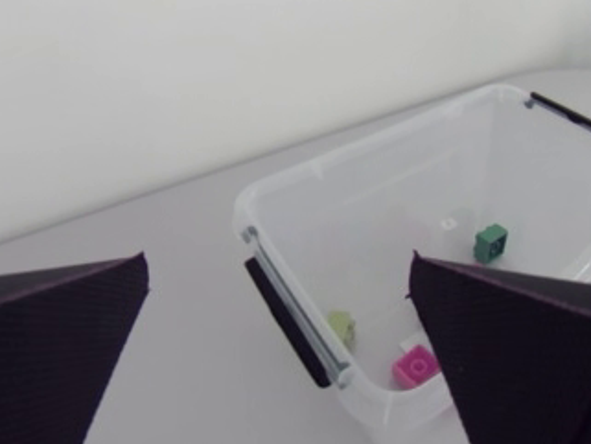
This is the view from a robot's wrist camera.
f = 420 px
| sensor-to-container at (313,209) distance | 0.307 meters. |
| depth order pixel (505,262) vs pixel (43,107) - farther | Pixel (43,107). |
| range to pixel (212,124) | 0.592 meters. |
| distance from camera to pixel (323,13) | 0.545 meters. |
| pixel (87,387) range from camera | 0.074 meters. |
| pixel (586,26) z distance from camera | 0.758 meters. |
